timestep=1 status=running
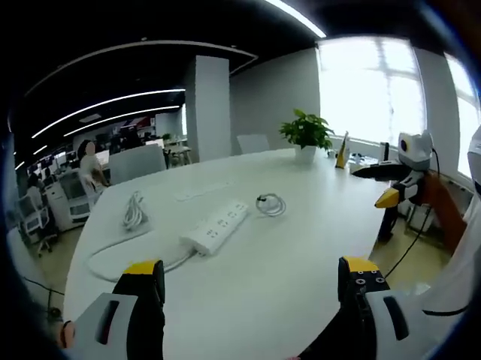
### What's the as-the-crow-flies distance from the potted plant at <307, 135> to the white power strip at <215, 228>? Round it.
80 centimeters

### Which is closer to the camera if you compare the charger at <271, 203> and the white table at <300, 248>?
The white table

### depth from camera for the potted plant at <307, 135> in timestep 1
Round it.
88 centimeters

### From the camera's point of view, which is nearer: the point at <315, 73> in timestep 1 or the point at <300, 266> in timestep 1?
The point at <300, 266> in timestep 1

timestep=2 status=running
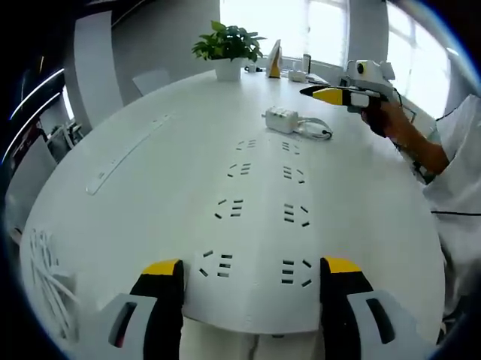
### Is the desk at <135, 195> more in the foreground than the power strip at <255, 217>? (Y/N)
N

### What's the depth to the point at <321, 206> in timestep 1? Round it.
47 centimeters

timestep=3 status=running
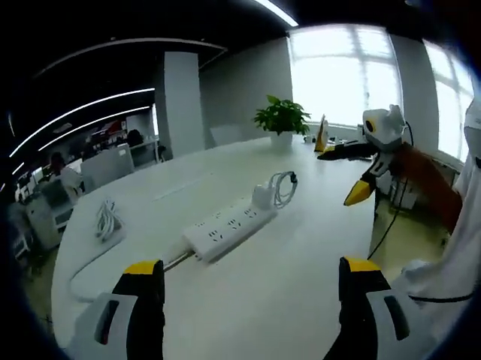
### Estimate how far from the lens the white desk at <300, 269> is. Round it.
21 centimeters

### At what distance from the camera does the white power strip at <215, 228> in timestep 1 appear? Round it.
35 centimeters

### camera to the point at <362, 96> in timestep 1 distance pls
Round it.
151 centimeters

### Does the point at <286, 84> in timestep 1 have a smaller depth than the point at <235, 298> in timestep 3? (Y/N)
N

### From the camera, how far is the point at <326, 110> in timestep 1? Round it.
207 centimeters

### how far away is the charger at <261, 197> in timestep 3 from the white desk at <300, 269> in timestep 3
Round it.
17 centimeters

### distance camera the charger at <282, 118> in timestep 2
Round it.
24 centimeters

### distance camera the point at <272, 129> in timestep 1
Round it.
297 centimeters

